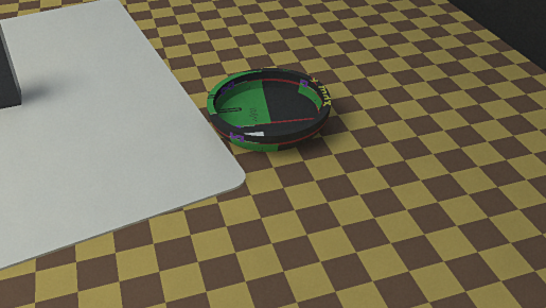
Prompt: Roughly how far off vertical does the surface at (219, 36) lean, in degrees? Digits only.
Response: 90

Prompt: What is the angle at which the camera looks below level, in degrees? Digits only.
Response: 38

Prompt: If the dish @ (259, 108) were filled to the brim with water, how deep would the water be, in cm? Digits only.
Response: 1.2

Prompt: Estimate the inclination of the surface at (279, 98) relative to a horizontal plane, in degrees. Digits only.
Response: 0

